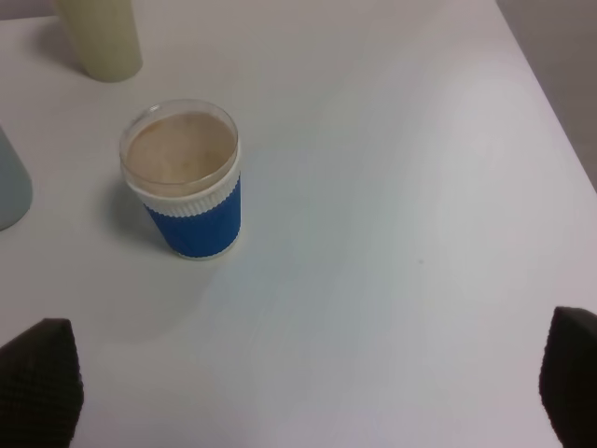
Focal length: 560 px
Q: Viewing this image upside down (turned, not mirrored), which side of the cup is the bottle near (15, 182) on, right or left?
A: right
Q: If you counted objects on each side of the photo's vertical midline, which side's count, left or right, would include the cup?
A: left
